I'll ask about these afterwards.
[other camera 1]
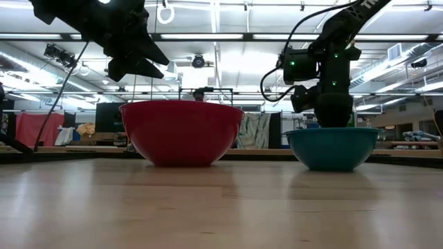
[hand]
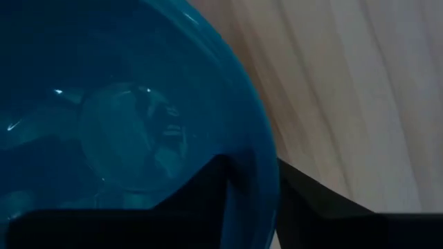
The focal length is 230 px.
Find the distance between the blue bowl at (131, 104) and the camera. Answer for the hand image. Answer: About 4.6 inches.
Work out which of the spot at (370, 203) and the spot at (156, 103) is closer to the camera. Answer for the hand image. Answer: Should be the spot at (156, 103).
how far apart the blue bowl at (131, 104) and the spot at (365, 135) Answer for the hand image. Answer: Looks like 5.2 inches.
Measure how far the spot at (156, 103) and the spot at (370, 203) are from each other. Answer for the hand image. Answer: I'd say 5.6 inches.
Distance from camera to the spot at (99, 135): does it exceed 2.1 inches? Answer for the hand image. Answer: yes
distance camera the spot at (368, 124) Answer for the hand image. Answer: About 5.0 inches.
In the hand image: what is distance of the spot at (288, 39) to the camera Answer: It's about 4.7 inches away.
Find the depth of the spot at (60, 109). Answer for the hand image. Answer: It's 4.7 inches away.
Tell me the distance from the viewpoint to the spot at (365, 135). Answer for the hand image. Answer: The depth is 5.0 inches.
